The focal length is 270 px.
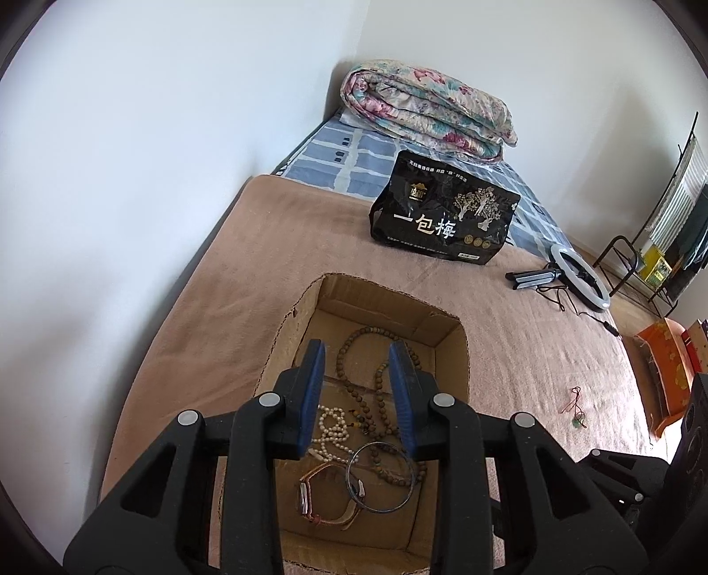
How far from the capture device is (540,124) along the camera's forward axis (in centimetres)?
115.2

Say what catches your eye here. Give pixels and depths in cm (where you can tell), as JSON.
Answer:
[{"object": "open cardboard box", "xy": [460, 354], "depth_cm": 25.7}, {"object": "pink watch", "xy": [319, 500], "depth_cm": 17.2}, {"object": "red cord", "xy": [575, 408]}, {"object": "folded floral quilt", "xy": [425, 110], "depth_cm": 87.5}, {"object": "brown bead necklace", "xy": [378, 389]}, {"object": "ring light", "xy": [575, 269]}]

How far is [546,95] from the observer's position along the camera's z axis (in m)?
1.01

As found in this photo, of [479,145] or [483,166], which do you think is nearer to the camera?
[479,145]

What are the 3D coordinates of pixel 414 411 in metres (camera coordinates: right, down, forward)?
(0.018, 0.040, 0.075)

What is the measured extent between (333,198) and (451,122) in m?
0.74

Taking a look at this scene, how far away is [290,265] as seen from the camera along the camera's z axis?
14.02 inches

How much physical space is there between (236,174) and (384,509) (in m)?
0.49

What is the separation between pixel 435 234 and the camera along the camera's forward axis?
41.9 centimetres

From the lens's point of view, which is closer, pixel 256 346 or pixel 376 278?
pixel 256 346

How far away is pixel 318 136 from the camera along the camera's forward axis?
788mm

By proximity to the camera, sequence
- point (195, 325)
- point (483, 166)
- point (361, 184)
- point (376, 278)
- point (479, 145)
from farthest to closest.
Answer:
point (483, 166) → point (479, 145) → point (361, 184) → point (376, 278) → point (195, 325)

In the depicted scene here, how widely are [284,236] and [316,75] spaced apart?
56.5 centimetres

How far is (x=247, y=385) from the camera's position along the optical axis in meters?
0.23

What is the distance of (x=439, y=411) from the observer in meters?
0.07

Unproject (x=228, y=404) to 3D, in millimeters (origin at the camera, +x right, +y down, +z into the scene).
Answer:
(-119, 117, 216)

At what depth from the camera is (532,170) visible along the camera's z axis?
137.0cm

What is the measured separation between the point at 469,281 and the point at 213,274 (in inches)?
15.36
